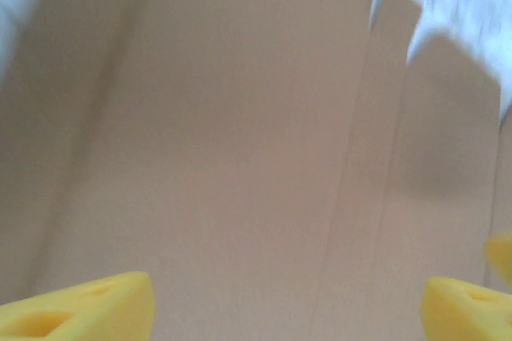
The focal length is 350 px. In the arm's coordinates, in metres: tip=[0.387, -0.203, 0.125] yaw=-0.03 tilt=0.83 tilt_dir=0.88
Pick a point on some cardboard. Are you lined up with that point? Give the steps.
Cardboard: at (289, 174)
Spot straight below the gripper: (172, 255)
Error right in the picture ~ 0.075 m
Error up in the picture ~ 0.050 m
Picture right, in the arm's axes = (cos(yaw), sin(yaw)) = (cos(-0.03), sin(-0.03)) = (1.000, -0.030)
Picture up, in the arm's axes = (-sin(yaw), cos(yaw)) = (0.030, 1.000)
Move = error right * picture right + error up * picture up = 0.075 * (1.000, -0.030) + 0.050 * (0.030, 1.000) = (0.076, 0.048) m
Target = tip + move = (0.387, -0.203) + (0.076, 0.048) = (0.463, -0.155) m
Length of the move = sqrt(0.076**2 + 0.048**2) = 0.090 m
Lined up (within 0.02 m)? 0.090 >= 0.02, so no
